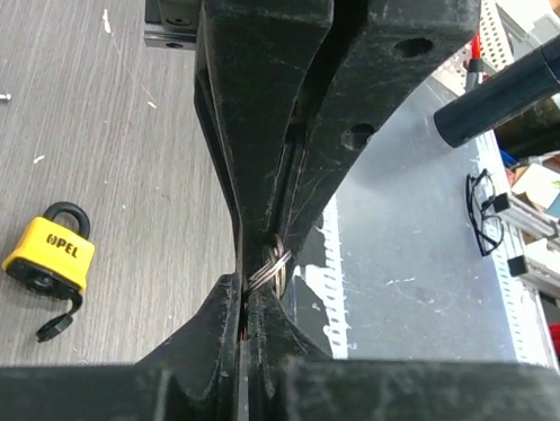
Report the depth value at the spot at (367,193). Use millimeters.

Approximately 601 mm.

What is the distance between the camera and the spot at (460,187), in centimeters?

Maybe 77.1 cm.

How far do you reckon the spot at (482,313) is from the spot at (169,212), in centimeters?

Close to 46.4 cm.

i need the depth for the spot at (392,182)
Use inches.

25.5 in.

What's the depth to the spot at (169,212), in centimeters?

I'd estimate 40.3 cm.

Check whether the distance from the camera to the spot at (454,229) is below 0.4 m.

No

